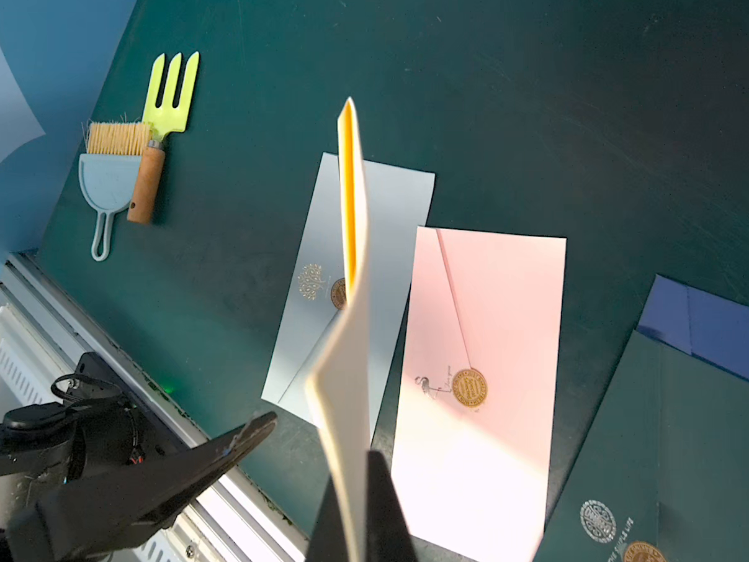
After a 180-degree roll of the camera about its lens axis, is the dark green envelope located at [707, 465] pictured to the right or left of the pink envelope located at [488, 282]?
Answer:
Left.
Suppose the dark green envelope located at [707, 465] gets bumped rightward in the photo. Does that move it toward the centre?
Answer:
No.
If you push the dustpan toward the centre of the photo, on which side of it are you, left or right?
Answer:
Left.
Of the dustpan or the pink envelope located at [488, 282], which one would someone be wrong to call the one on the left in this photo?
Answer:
The pink envelope.
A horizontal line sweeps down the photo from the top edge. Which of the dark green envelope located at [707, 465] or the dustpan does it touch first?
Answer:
The dustpan.
